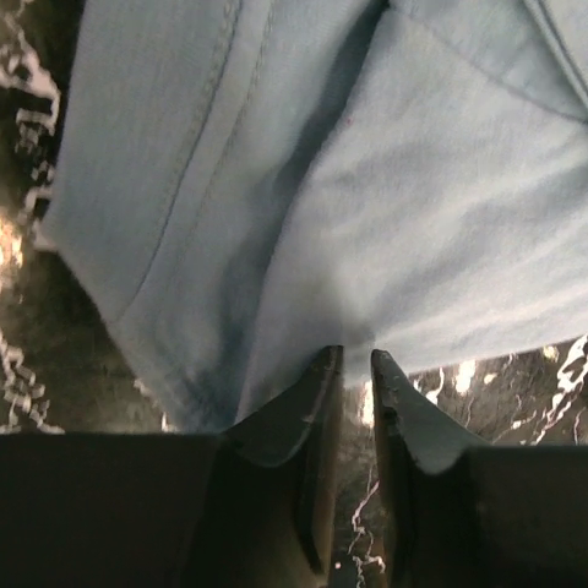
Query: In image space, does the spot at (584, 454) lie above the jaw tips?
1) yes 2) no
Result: 2
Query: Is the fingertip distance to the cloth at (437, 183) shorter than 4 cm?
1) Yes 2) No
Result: 2
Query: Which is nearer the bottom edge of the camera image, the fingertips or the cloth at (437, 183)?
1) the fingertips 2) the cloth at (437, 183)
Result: 1
